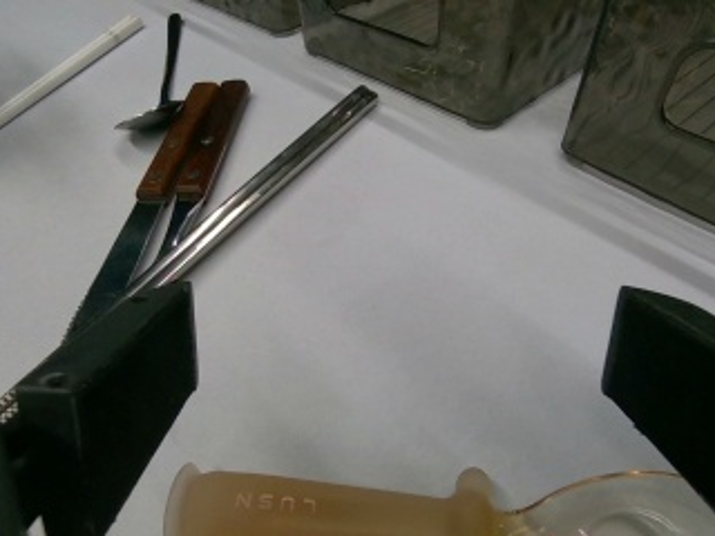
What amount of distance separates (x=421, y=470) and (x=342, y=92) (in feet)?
0.695

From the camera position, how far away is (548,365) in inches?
6.01

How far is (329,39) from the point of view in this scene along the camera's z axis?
0.945ft

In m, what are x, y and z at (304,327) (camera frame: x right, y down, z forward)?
(-0.018, 0.021, 0.170)

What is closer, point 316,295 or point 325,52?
point 316,295

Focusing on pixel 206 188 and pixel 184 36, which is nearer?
pixel 206 188

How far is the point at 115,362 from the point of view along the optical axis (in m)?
0.064

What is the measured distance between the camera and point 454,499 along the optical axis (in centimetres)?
12.0

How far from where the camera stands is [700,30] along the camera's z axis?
15.5 cm

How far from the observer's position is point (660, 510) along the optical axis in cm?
12.2

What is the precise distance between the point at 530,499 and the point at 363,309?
0.078 meters

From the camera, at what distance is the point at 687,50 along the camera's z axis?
16.1 centimetres

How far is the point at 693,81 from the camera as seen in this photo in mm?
168

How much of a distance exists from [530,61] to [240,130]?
0.149m

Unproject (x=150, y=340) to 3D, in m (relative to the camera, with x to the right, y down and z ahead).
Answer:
(-0.032, 0.011, 0.074)

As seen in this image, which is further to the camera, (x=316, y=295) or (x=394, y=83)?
(x=394, y=83)

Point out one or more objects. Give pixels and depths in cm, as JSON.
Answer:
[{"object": "small amber-handled spoon", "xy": [325, 505], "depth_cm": 11.5}]

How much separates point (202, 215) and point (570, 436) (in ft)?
0.545
